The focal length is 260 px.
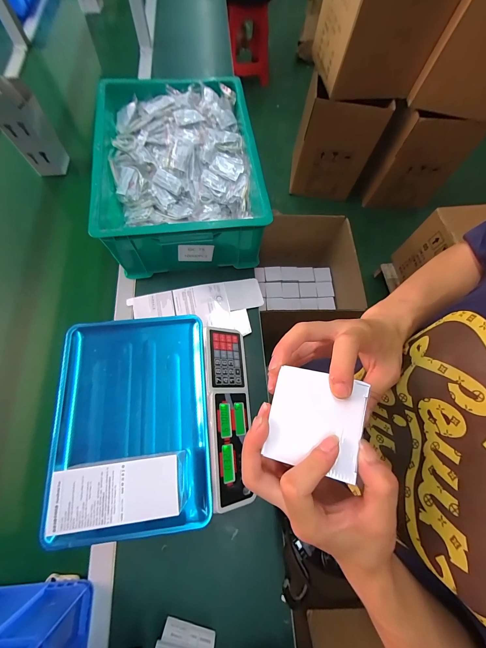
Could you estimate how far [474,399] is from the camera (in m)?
0.19

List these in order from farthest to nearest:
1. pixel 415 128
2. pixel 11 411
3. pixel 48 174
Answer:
pixel 415 128, pixel 48 174, pixel 11 411

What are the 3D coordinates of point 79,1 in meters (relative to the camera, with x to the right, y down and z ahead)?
(-0.712, -1.405, 1.131)

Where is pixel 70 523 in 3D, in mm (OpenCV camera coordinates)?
(-215, 249, 323)

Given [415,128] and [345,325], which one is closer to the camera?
[345,325]

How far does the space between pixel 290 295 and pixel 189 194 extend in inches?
24.91

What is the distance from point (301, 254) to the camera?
115.4 cm

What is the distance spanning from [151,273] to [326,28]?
153.0 centimetres

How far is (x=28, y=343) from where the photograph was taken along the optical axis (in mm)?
726

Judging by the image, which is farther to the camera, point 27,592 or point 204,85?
point 204,85

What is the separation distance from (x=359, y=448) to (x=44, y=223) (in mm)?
976

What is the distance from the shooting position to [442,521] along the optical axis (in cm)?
18.8

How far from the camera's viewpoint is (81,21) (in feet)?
3.83

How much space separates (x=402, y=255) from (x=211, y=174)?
4.056 feet

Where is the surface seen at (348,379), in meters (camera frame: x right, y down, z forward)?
(0.077, 0.041, 0.191)

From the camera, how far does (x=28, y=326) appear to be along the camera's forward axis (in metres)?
0.73

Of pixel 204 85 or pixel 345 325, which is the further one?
pixel 204 85

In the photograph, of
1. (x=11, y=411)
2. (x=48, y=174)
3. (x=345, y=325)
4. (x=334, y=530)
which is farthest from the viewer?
(x=48, y=174)

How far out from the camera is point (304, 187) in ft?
5.92

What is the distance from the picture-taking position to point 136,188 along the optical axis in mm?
620

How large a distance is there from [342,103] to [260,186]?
3.615 feet

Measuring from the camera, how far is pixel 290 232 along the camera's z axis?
107.6cm

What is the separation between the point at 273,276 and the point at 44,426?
95.2 cm
